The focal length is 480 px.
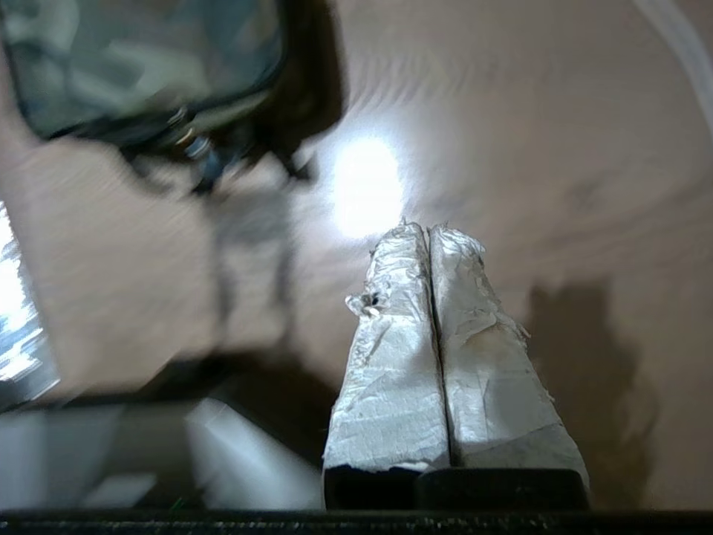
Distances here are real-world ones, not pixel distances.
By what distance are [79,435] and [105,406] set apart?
0.04 meters

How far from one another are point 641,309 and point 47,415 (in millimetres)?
677

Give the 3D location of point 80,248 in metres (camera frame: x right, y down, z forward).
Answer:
(-0.414, -0.028, 0.738)

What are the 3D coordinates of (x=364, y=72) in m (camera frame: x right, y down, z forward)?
(0.010, -0.260, 0.638)

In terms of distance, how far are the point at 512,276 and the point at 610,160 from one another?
0.623ft

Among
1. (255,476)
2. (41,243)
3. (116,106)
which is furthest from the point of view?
(41,243)

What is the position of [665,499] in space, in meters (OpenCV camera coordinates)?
(0.420, 0.316, 0.619)

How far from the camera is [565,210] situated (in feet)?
1.97

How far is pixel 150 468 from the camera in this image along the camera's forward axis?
0.45 meters

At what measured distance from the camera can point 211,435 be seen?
430 mm

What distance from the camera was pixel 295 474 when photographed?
427 millimetres

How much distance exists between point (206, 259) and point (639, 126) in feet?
1.99

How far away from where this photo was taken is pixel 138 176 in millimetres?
585

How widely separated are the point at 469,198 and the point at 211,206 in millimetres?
361

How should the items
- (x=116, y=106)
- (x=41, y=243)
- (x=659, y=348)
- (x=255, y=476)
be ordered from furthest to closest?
(x=41, y=243) → (x=659, y=348) → (x=116, y=106) → (x=255, y=476)

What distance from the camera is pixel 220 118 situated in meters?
0.52

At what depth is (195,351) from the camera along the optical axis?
713 mm

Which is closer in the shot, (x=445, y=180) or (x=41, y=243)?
(x=445, y=180)

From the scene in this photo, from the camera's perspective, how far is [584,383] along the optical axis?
61.9 cm

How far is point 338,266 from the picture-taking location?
66.4 centimetres

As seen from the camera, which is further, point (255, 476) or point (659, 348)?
point (659, 348)

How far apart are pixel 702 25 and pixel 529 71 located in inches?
8.30

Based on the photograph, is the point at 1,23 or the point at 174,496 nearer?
the point at 174,496
